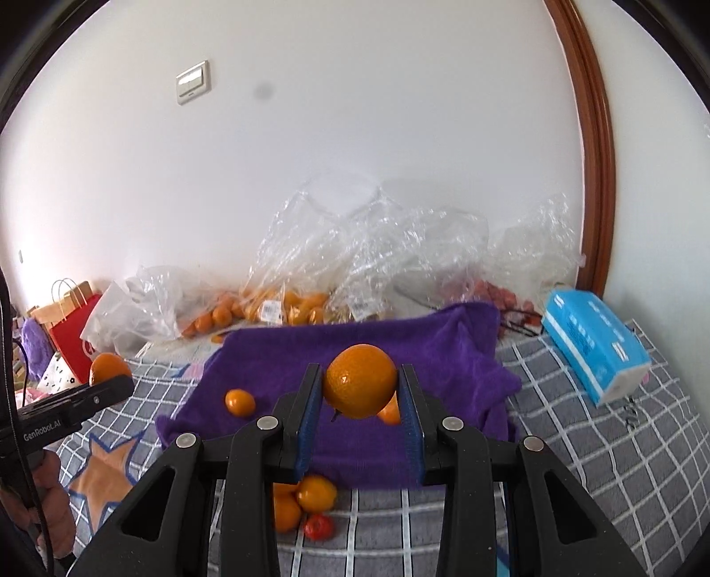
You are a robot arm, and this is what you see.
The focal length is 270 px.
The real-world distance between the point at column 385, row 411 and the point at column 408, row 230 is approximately 0.19 m.
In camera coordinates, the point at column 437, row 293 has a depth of 0.38 m.
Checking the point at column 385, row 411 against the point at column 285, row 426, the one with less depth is the point at column 285, row 426.
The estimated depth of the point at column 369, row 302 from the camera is 0.39 m.
